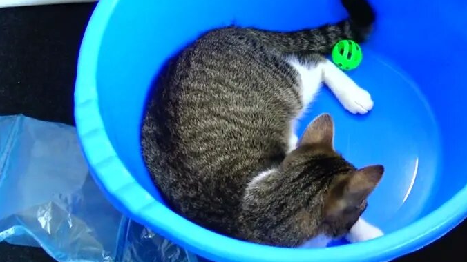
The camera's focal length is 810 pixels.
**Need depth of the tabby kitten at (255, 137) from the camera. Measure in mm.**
Approximately 761mm

